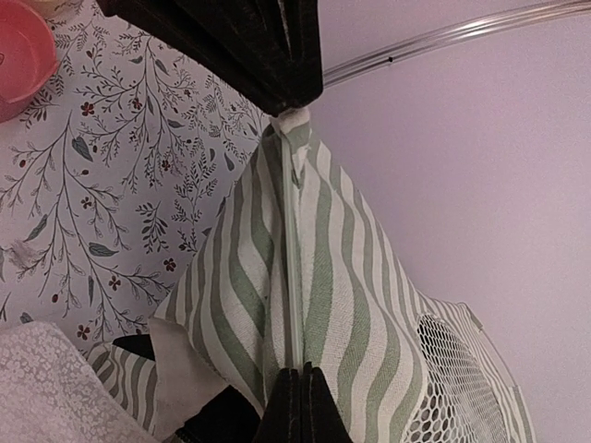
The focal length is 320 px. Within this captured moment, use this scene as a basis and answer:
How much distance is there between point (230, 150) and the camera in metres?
0.505

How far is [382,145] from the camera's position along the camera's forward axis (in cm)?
62.5

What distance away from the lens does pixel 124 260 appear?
0.978 ft

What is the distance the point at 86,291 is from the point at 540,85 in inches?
31.69

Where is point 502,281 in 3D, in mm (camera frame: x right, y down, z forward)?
(359, 109, 463)

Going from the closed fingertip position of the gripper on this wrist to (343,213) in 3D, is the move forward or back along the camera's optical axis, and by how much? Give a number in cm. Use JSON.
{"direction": "forward", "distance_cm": 4.8}

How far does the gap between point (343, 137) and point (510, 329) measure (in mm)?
519

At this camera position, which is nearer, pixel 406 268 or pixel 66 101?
pixel 66 101

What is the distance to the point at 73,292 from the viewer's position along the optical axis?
239 mm

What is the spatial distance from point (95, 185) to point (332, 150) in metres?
0.505

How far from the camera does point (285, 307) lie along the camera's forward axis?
4.02 inches

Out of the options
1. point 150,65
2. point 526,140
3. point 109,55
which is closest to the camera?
point 109,55

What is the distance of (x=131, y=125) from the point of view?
339 millimetres

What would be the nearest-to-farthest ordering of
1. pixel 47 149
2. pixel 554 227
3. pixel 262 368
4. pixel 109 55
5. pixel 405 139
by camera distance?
pixel 262 368 < pixel 47 149 < pixel 109 55 < pixel 554 227 < pixel 405 139

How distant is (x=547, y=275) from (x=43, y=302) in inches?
27.26

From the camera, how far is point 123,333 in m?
0.274

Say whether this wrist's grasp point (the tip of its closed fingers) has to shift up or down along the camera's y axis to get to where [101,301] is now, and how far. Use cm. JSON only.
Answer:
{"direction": "down", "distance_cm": 2.8}

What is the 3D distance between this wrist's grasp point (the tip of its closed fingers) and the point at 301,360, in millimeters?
7

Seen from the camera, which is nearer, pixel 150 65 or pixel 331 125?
pixel 150 65

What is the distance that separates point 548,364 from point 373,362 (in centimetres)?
53.0

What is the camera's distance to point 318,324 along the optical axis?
105mm

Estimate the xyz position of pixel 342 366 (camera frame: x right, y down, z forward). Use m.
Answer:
(0.016, 0.052, 0.103)

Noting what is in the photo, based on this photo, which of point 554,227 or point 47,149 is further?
point 554,227

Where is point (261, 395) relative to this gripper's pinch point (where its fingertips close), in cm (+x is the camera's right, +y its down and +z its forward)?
(-1.3, 0.6, 0.0)

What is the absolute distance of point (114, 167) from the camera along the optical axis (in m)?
0.310

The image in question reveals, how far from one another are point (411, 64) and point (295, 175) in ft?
2.146

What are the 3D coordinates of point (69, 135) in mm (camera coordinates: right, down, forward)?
(-238, -89, 262)
